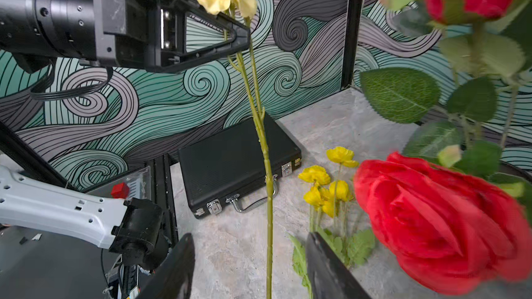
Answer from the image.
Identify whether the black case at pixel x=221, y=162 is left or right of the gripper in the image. left
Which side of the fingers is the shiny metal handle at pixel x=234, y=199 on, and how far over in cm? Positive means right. -3
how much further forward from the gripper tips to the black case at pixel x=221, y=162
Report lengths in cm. 38
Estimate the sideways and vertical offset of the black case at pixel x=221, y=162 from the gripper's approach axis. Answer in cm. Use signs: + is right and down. [-7, 23]
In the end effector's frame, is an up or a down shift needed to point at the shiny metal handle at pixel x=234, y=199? down
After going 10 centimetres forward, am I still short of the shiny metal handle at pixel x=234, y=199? Yep.
